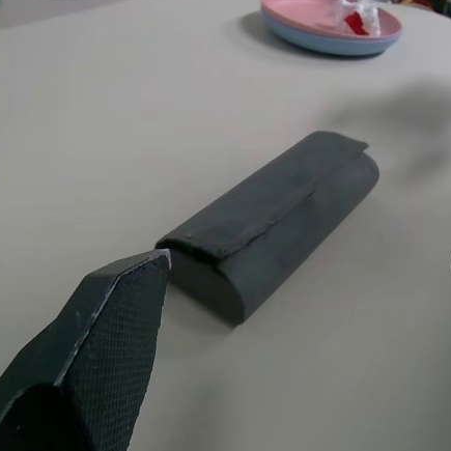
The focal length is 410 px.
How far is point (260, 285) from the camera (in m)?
0.203
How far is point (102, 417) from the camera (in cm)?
6.4
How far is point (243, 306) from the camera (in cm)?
19.4
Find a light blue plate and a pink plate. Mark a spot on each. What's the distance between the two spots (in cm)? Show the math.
Light blue plate: pixel (320, 44), depth ≈ 48.3 cm
Pink plate: pixel (313, 13), depth ≈ 57.8 cm
Gap across the image ≈ 8.6 cm
Depth gap = 57.8 − 48.3 = 9.5 cm
Distance = √(gap across the image² + depth gap²) = √(8.6² + 9.5²) = 12.8 cm
